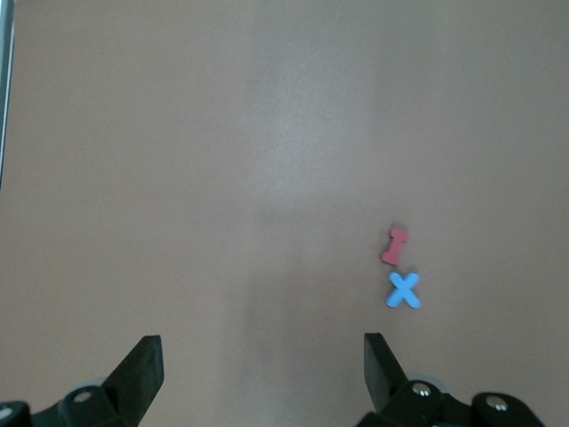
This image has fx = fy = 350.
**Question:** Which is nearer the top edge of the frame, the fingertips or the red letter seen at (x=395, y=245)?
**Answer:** the red letter seen at (x=395, y=245)

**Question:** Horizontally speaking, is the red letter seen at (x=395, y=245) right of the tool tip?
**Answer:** yep

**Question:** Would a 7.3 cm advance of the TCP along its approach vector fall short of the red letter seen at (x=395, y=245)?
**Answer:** yep

